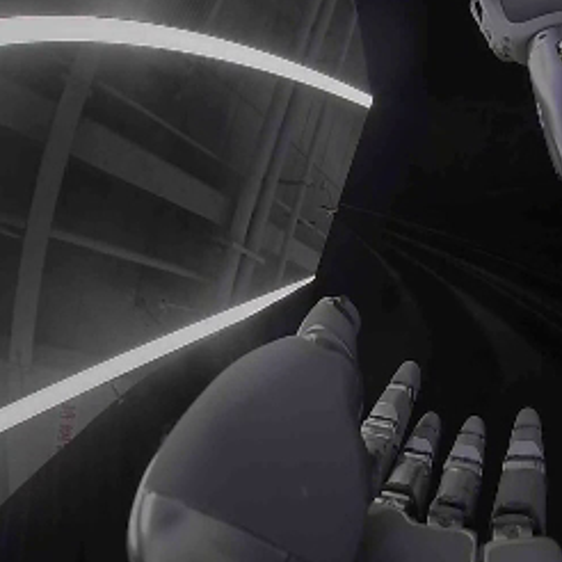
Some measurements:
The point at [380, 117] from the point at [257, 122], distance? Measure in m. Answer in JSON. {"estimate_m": 1.564}
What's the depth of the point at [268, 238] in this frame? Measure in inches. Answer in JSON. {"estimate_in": 113.4}
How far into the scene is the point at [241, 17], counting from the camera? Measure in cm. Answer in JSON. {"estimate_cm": 234.1}
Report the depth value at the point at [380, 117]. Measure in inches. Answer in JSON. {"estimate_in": 64.4}
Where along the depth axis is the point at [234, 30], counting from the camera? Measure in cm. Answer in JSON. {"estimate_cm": 233.0}
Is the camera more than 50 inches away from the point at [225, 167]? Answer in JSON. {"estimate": true}
